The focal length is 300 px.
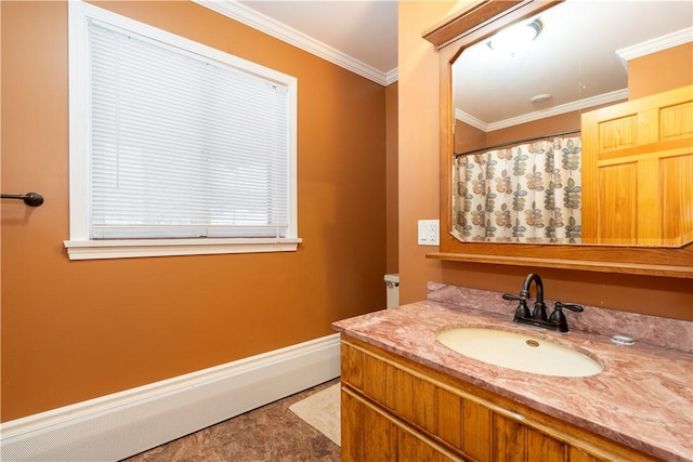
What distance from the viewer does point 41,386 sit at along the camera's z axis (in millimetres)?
1344

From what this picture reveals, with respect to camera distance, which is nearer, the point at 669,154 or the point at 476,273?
the point at 669,154

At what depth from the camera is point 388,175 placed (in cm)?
276

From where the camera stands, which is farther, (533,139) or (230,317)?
(230,317)

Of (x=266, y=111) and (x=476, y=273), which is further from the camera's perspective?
(x=266, y=111)

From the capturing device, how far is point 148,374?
1598mm

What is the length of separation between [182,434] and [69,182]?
4.68 feet

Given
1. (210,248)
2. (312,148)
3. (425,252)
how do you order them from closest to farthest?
(425,252) → (210,248) → (312,148)

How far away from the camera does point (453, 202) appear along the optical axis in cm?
139

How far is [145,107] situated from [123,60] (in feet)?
0.79

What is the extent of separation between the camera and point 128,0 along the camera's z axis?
154cm

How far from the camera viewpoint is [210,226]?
1812mm

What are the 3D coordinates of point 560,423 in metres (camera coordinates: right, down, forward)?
(0.42, 0.38, 0.59)

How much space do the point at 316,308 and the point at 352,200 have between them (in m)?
0.92

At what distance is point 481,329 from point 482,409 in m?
0.44

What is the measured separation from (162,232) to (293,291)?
0.93 m

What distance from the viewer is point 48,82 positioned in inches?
53.1

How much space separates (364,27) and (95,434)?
9.14ft

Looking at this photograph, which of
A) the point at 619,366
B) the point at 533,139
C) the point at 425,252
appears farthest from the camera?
the point at 425,252

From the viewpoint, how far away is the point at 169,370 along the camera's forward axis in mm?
1661

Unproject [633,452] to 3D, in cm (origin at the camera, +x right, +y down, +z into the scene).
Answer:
(49, 38, 51)

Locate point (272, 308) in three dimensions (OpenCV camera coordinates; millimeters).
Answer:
(-513, 539, 2072)

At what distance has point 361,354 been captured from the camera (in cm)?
103
